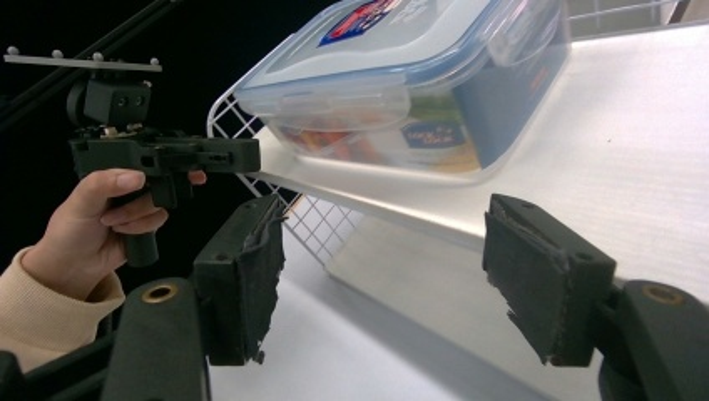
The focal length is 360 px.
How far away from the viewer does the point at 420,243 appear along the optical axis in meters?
0.423

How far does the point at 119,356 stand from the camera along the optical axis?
0.182 feet

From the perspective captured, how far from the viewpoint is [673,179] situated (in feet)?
0.429

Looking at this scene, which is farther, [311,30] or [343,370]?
[343,370]

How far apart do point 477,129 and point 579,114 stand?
0.059 metres

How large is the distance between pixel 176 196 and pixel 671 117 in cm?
30.3

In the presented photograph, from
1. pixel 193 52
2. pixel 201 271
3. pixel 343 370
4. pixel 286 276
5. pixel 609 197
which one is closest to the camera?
pixel 201 271

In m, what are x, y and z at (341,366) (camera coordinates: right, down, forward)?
(-0.012, 0.175, 0.380)

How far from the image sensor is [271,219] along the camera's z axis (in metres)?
0.093

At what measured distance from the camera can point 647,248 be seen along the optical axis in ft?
0.386

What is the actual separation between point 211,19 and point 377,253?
36.92 inches

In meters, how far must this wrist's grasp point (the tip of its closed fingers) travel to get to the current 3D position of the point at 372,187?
0.101

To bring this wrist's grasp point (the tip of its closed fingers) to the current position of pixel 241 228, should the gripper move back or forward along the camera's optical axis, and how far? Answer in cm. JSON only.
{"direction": "back", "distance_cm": 2.7}

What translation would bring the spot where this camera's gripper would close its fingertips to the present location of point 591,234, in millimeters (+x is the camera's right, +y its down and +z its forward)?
(77, 6, 18)

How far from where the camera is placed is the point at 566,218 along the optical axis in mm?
140

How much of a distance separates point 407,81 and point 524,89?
6.4 centimetres

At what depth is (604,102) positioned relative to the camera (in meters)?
0.172

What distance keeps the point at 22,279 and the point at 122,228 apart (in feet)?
0.293

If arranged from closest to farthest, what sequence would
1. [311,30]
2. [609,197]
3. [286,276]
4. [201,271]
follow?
1. [201,271]
2. [609,197]
3. [311,30]
4. [286,276]

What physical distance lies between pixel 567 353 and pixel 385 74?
0.117 m

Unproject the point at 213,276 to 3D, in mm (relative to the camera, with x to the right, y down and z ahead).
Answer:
(-28, 15, 73)

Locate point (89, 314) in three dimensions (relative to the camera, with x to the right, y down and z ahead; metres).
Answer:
(-0.230, 0.100, 0.314)

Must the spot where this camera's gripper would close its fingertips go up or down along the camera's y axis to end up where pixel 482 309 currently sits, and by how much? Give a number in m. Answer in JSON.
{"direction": "down", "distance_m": 0.094}

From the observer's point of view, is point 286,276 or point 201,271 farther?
point 286,276

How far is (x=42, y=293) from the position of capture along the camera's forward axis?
293 mm

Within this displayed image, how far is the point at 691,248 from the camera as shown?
0.112m

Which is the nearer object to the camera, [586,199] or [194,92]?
[586,199]
